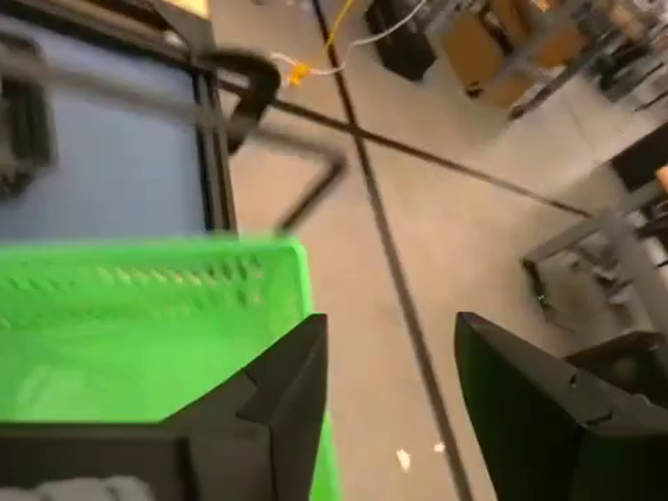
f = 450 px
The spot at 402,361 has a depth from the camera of 5.0 feet.
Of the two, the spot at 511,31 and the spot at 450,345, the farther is the spot at 511,31.
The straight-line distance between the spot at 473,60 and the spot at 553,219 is 3.8 feet.
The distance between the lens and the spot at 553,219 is 9.3 feet.
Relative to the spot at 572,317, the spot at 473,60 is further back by 2.1 feet.
